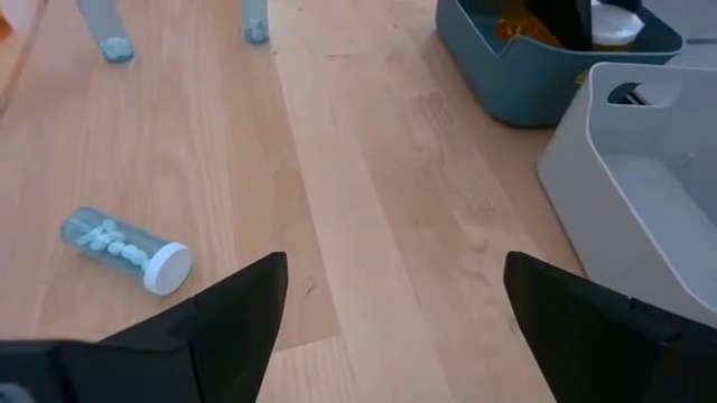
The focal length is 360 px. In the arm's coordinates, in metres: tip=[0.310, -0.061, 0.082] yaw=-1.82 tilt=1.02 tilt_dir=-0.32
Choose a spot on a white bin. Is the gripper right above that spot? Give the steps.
White bin: pixel (629, 162)
Going straight down, the gripper lands at: (358, 353)
Error right in the picture: about 0.223 m
Error up in the picture: about 0.158 m
Picture right, in the arm's axes = (cos(yaw), sin(yaw)) = (cos(-1.82), sin(-1.82)) = (-0.247, -0.969)
Picture up, in the arm's axes = (-sin(yaw), cos(yaw)) = (0.969, -0.247)
Move = error right * picture right + error up * picture up = 0.223 * (-0.247, -0.969) + 0.158 * (0.969, -0.247) = (0.098, -0.255) m
Goal = tip + move = (0.310, -0.061) + (0.098, -0.255) = (0.408, -0.316) m
Length of the move = sqrt(0.098^2 + (-0.255)^2) = 0.273 m
Lined up (within 0.02 m)? 0.273 >= 0.02, so no
